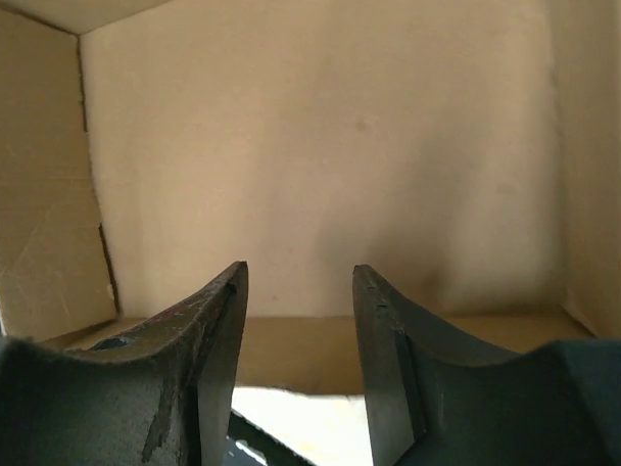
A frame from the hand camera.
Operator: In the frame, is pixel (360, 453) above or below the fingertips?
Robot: Below
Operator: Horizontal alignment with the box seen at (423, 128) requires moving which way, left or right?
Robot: Right
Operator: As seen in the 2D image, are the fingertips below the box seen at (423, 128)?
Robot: Yes
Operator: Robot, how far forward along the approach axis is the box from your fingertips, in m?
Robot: 0.065 meters
